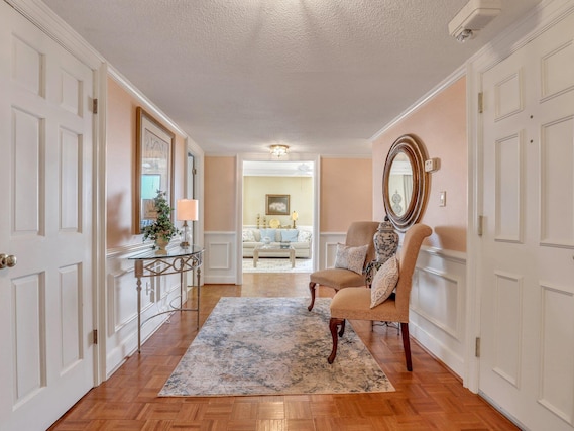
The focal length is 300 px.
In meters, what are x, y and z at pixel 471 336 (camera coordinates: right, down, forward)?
(1.22, 0.80, 1.97)

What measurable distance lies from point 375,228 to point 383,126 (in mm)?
1187

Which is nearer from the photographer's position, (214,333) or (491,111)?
(491,111)

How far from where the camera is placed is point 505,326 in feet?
5.59

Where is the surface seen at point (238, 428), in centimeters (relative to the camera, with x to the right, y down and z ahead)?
(-26, 114, 158)

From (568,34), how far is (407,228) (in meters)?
1.89

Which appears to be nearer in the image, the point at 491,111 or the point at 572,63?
the point at 572,63

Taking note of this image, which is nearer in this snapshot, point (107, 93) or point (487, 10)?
point (487, 10)

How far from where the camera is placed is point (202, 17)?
5.08 ft

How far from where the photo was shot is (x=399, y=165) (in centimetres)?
314

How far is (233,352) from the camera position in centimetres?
242

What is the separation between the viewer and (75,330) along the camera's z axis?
5.82 ft

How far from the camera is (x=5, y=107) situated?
1.28m

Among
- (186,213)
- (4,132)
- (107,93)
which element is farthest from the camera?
(186,213)

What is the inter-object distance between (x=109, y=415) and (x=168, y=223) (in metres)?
1.45

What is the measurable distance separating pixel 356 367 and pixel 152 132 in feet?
8.98

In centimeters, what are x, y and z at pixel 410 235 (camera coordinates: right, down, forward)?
(94, 15, 228)

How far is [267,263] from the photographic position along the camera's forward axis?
23.2 ft

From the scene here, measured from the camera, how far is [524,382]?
1.57 m

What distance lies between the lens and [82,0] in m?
1.43

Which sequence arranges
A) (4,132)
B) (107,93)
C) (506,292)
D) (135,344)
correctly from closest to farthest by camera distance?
(4,132) < (506,292) < (107,93) < (135,344)

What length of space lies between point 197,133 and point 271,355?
2.82 meters

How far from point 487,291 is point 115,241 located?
2584 millimetres
